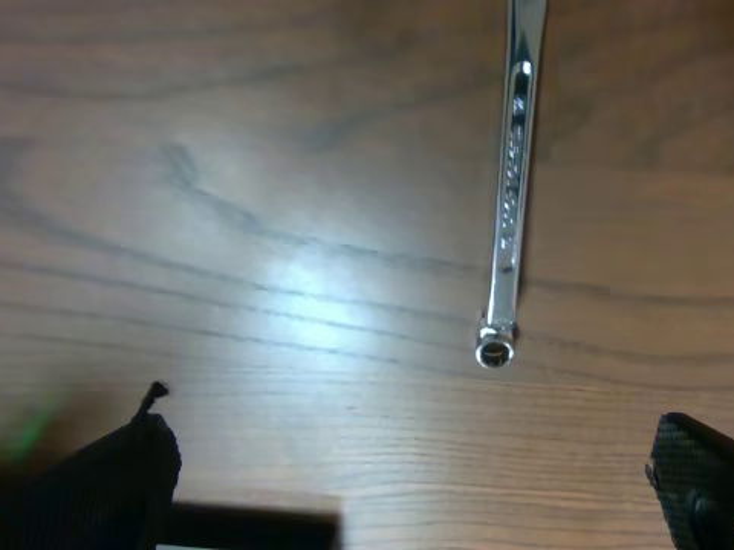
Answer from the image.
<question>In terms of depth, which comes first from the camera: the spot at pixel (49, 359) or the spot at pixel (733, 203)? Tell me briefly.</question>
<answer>The spot at pixel (733, 203), it seems.</answer>
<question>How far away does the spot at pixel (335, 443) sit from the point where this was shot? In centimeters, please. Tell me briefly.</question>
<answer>Looks like 24.3 cm.</answer>
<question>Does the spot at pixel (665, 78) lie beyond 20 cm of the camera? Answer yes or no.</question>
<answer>No.</answer>
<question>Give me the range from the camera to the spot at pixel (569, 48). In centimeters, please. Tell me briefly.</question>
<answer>About 14.3 cm.</answer>
